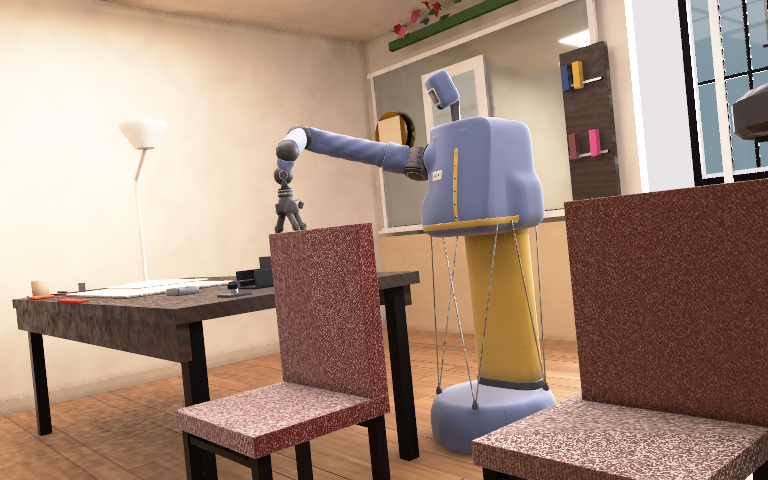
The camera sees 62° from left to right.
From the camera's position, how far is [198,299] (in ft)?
7.349

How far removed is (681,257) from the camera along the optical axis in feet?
4.303

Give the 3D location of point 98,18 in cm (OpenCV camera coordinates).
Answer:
(-209.8, -162.8, 471.2)

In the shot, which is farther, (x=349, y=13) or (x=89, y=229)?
(x=349, y=13)

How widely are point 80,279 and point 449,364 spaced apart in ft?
8.724

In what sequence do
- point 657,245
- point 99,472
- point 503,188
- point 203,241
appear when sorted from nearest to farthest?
point 657,245 < point 503,188 < point 99,472 < point 203,241

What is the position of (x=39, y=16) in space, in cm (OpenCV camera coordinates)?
(-239.1, -155.1, 444.9)

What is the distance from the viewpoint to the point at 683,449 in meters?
1.149

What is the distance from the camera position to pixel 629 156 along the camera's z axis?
441.1 cm

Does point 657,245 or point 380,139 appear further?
point 380,139

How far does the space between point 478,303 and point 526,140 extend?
76.1cm

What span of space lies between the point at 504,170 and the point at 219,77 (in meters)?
3.426

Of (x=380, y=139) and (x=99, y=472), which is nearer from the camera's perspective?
(x=99, y=472)

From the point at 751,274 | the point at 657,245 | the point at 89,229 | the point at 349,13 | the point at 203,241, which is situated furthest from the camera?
the point at 349,13

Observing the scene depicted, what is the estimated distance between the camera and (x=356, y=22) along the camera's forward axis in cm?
576.7

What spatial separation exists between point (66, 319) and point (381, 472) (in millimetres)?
1826

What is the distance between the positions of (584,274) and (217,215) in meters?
4.199

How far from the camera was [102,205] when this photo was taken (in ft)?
15.276

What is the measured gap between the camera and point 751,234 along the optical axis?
1210 millimetres

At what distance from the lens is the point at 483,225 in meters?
2.600

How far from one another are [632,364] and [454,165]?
4.673ft

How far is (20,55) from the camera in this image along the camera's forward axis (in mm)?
4357

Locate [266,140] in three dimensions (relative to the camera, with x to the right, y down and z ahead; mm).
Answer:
(-1026, -869, 5598)
